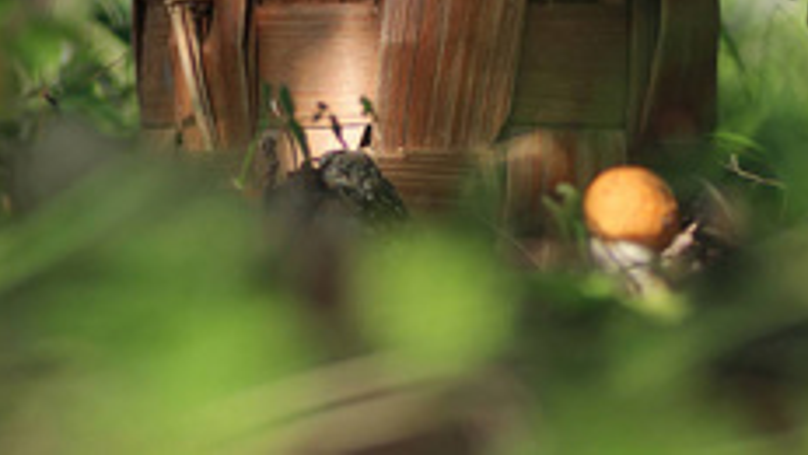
- Find the true width of the orange mushroom at x=631, y=208.
- Roughly 3.6 centimetres
- distance camera the orange mushroom at x=631, y=208
- Roughly 88.0 centimetres
